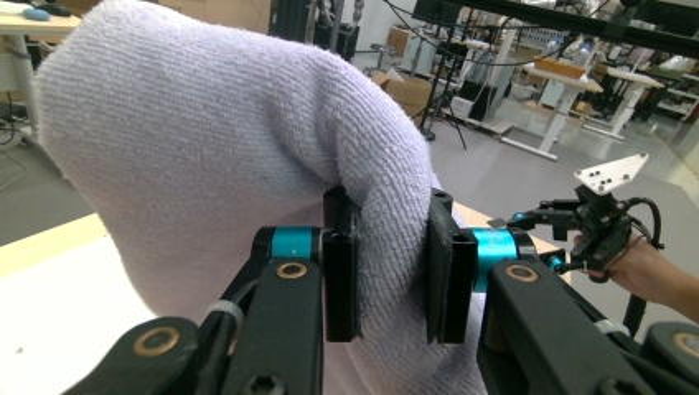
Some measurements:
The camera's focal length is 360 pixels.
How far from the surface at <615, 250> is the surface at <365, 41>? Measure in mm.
4518
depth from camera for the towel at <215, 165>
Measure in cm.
9.9
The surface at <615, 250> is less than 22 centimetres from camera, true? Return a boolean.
false
